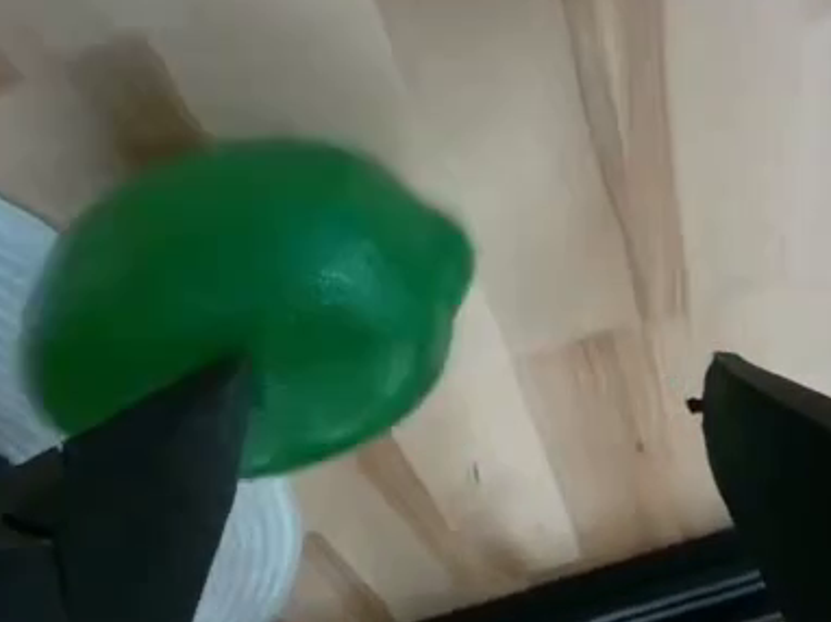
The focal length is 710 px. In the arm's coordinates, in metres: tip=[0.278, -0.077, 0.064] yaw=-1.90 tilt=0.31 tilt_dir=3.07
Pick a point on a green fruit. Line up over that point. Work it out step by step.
Green fruit: pixel (249, 290)
Spot straight below the gripper: (443, 158)
Error right in the picture ≈ -0.039 m
Error up in the picture ≈ 0.006 m (measured parallel to the ground, though from here the point appears below the landing spot)
Picture right, in the arm's axes = (cos(yaw), sin(yaw)) = (cos(-1.90), sin(-1.90)) = (-0.323, -0.946)
Picture up, in the arm's axes = (-sin(yaw), cos(yaw)) = (0.946, -0.323)
Move = error right × picture right + error up × picture up = -0.039 × (-0.323, -0.946) + 0.006 × (0.946, -0.323) = (0.018, 0.035) m
Goal = tip + move = (0.278, -0.077) + (0.018, 0.035) = (0.296, -0.042) m
Length of the move = √(0.018² + 0.035²) = 0.039 m
Already lined up (within 0.02 m)? 0.039 ≥ 0.02, so no
